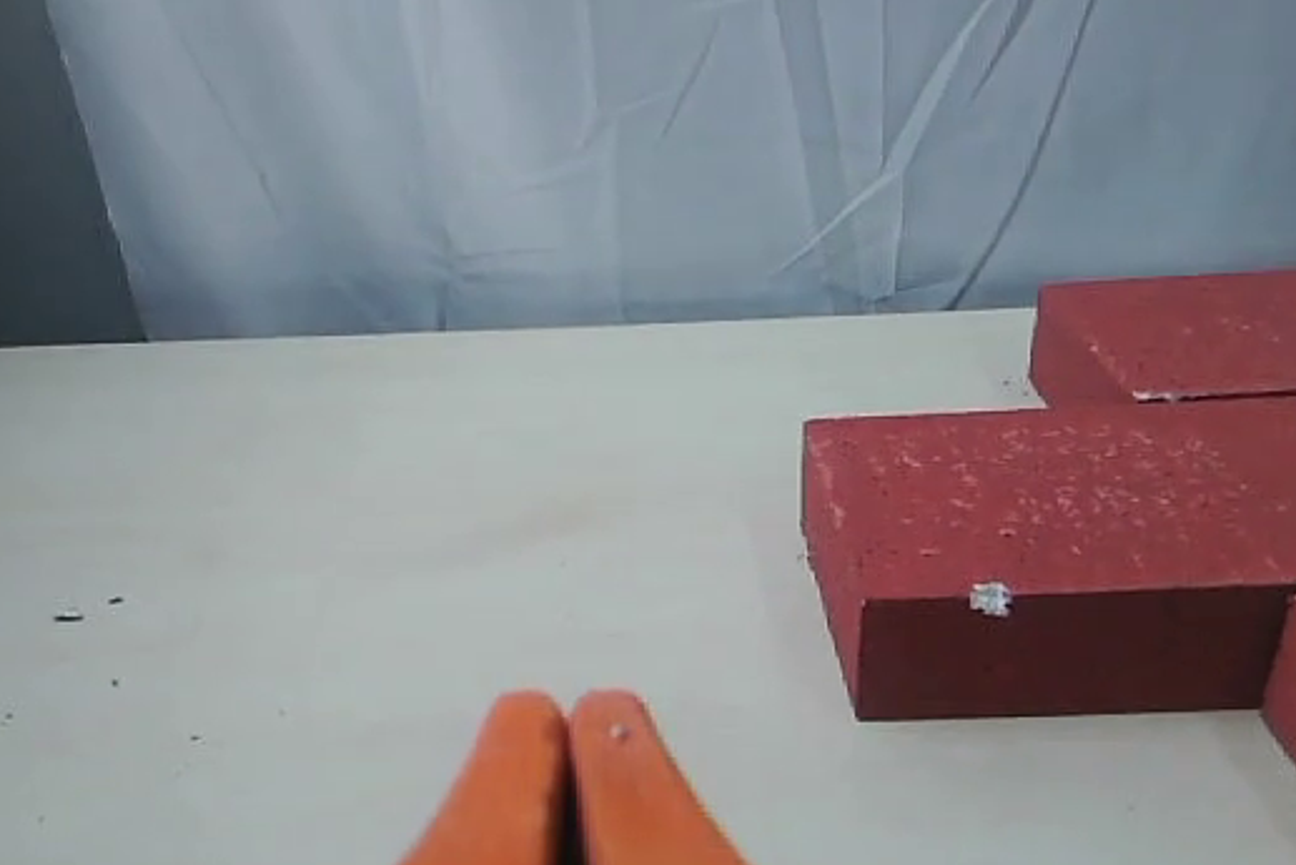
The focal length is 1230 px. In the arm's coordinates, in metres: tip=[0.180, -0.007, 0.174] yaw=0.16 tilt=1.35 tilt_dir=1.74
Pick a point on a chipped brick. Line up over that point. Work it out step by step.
Chipped brick: pixel (1059, 542)
Where the gripper would land: below the image
Error right in the image ~ 0.160 m
Error up in the image ~ 0.240 m
Image right, in the arm's axes = (cos(yaw), sin(yaw)) = (cos(0.16), sin(0.16)) = (0.987, 0.159)
Image up, in the arm's axes = (-sin(yaw), cos(yaw)) = (-0.159, 0.987)
Move = error right * image right + error up * image up = 0.160 * (0.987, 0.159) + 0.240 * (-0.159, 0.987) = (0.120, 0.262) m
New position = tip + move = (0.180, -0.007) + (0.120, 0.262) = (0.300, 0.255) m
Distance to move = sqrt(0.120**2 + 0.262**2) = 0.288 m
Lined up before moving (within 0.02 m)? 0.288 >= 0.02, so no
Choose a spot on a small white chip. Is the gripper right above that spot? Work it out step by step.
Small white chip: pixel (991, 600)
Where the gripper would land: below the image
Error right in the image ~ 0.132 m
Error up in the image ~ 0.216 m
Image right, in the arm's axes = (cos(yaw), sin(yaw)) = (cos(0.16), sin(0.16)) = (0.987, 0.159)
Image up, in the arm's axes = (-sin(yaw), cos(yaw)) = (-0.159, 0.987)
Move = error right * image right + error up * image up = 0.132 * (0.987, 0.159) + 0.216 * (-0.159, 0.987) = (0.096, 0.234) m
New position = tip + move = (0.180, -0.007) + (0.096, 0.234) = (0.276, 0.227) m
Distance to move = sqrt(0.096**2 + 0.234**2) = 0.253 m
Lined up (within 0.02 m)? 0.253 >= 0.02, so no
